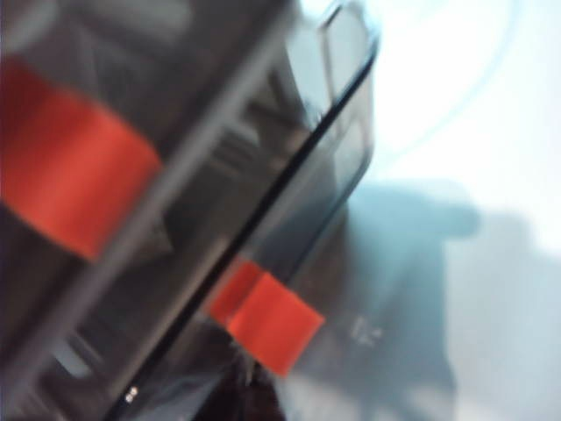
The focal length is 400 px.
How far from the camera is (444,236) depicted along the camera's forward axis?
167 millimetres

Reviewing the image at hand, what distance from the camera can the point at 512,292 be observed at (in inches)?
6.00

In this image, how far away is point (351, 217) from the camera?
0.180 meters

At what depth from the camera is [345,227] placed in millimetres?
179

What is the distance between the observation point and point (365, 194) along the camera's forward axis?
0.601 ft

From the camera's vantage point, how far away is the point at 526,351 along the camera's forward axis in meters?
0.144

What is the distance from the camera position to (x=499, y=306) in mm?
152

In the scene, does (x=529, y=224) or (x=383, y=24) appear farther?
(x=383, y=24)

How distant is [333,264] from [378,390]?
2.05 inches

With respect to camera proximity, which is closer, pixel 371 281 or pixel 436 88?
pixel 371 281

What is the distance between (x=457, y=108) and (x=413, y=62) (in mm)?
36

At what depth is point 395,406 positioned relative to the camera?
0.147m

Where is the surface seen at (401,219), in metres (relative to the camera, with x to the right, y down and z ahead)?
(0.050, 0.004, 0.174)

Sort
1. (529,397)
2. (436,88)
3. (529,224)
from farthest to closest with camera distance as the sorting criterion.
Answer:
(436,88) → (529,224) → (529,397)

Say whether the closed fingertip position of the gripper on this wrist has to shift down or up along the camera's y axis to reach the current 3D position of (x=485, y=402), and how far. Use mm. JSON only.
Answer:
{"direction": "down", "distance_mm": 29}

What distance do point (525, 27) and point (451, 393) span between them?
17.6 cm

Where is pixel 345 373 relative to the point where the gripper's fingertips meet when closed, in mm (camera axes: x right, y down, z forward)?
(32, 25, 61)

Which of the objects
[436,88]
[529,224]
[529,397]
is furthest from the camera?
[436,88]

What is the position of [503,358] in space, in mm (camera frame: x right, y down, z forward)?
(78, 53, 145)

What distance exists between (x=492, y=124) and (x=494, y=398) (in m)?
0.115

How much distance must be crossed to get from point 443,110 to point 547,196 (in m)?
0.059

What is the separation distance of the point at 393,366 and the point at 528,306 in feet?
0.180

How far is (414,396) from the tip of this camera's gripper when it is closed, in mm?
82

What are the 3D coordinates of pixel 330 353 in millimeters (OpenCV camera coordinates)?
(17, 57, 160)

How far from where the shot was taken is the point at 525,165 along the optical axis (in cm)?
17.0

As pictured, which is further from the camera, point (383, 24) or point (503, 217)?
point (383, 24)
